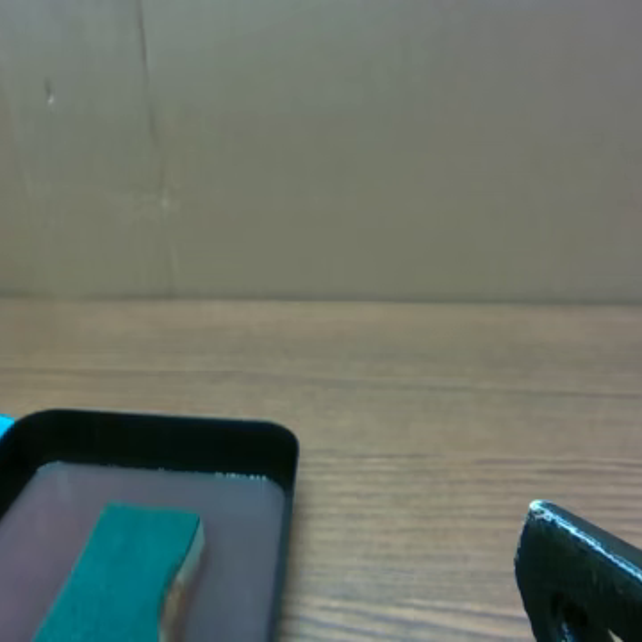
Prompt: What distance lies between the green sponge @ (x=118, y=603) and the tips of the gripper? Measure in cm. Digits only.
Response: 19.4

